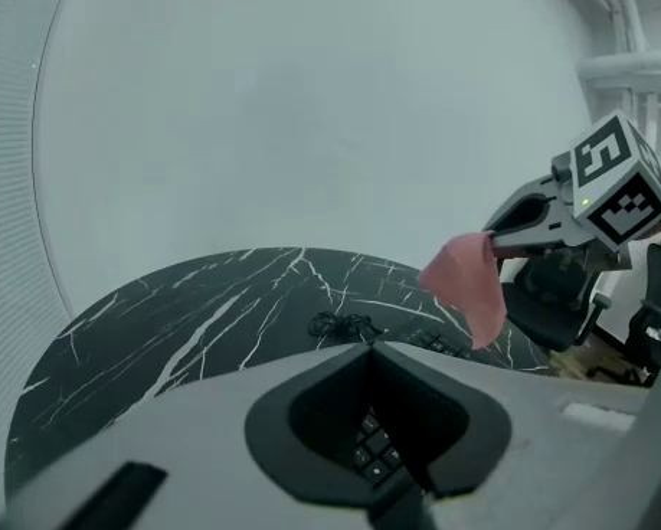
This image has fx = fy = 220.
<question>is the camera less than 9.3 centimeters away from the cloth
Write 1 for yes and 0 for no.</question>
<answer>0</answer>
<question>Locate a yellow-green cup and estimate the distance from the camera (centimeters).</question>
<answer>I can't see the yellow-green cup here.</answer>
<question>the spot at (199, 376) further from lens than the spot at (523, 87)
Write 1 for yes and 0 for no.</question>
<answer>0</answer>
